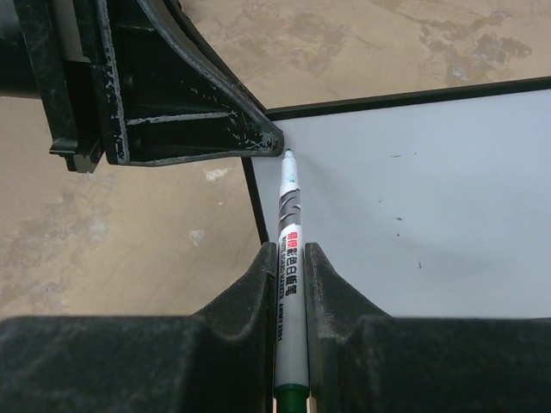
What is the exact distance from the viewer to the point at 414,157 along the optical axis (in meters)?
0.211

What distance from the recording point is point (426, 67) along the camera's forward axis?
0.418 meters

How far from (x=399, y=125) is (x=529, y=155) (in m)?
0.081

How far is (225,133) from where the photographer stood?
0.630 feet

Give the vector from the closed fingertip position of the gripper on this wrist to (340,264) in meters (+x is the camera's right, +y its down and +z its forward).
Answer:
(0.040, 0.024, 0.116)

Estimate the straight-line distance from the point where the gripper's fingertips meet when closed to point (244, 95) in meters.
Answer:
0.087

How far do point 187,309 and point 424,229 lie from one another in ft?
0.772

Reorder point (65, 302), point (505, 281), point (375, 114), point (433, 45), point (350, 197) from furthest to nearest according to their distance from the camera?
point (433, 45)
point (65, 302)
point (505, 281)
point (350, 197)
point (375, 114)

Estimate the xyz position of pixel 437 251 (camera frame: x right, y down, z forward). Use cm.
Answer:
(11.3, 3.1, 25.4)

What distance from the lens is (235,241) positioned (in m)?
0.380

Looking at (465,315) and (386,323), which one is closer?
(386,323)

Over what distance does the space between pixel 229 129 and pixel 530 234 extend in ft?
0.693

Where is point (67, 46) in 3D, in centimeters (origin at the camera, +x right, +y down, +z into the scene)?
(-7.8, -6.0, 14.4)

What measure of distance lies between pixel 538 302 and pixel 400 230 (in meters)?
0.146

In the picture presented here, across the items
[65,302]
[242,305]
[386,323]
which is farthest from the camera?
[65,302]

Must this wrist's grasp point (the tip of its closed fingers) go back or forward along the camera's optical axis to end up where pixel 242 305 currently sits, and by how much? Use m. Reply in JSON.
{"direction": "back", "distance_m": 0.066}

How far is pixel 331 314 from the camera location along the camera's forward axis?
77mm

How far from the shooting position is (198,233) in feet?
1.271

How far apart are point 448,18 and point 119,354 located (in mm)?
519

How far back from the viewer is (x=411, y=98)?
190 millimetres

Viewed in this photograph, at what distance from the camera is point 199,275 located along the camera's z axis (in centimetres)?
37.3

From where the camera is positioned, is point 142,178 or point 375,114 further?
point 142,178

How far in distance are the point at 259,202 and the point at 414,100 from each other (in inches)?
4.33

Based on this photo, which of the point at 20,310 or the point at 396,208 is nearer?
the point at 396,208

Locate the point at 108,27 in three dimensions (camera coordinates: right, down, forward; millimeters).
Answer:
(-63, -68, 145)

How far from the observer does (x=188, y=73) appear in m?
0.170

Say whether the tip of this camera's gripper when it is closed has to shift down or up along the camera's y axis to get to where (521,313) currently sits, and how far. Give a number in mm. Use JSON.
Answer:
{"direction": "down", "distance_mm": 70}
